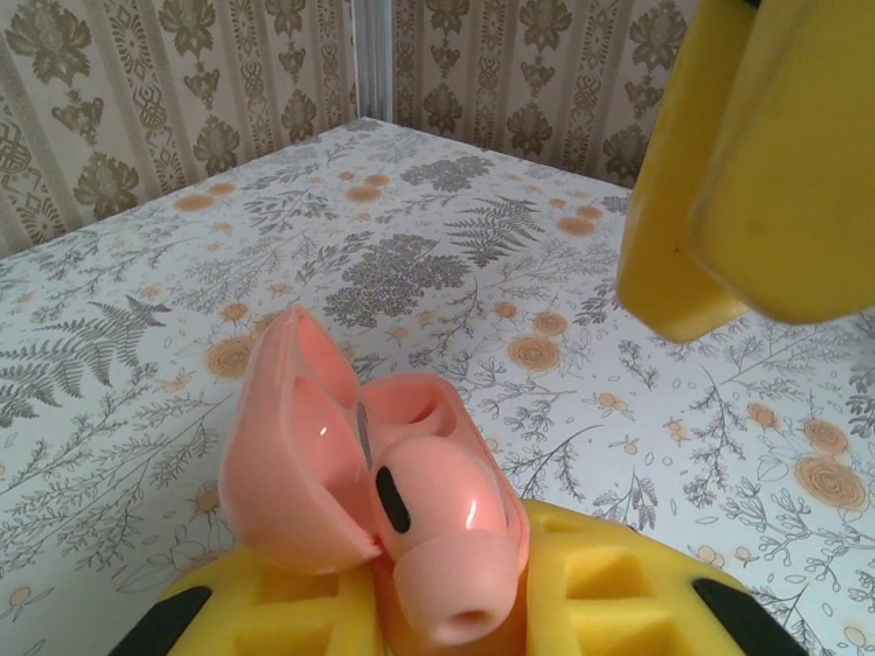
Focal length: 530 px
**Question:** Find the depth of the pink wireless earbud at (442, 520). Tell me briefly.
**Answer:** Estimated at 6.6 cm.

